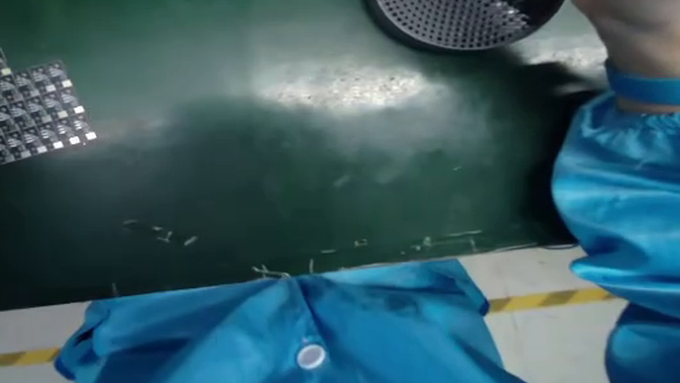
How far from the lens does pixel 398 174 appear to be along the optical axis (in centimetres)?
28.8

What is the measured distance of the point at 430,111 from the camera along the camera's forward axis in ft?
0.917

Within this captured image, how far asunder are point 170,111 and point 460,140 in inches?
7.54

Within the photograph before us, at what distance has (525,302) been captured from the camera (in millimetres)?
1283

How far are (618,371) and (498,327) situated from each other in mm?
1019

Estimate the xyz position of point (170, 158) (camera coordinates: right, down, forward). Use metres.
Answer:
(-0.112, -0.028, 0.254)

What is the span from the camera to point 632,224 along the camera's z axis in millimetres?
259

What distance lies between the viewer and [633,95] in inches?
8.95

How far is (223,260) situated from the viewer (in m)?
0.282

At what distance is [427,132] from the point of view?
11.16 inches

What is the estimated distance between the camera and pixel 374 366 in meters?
0.298

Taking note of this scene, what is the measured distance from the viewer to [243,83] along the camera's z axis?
249 millimetres

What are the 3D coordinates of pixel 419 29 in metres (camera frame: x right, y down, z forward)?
(0.049, -0.133, 0.251)

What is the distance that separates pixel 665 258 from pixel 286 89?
22.0 cm

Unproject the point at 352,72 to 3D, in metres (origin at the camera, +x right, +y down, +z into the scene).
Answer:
(0.009, -0.103, 0.262)

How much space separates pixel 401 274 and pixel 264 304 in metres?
0.167
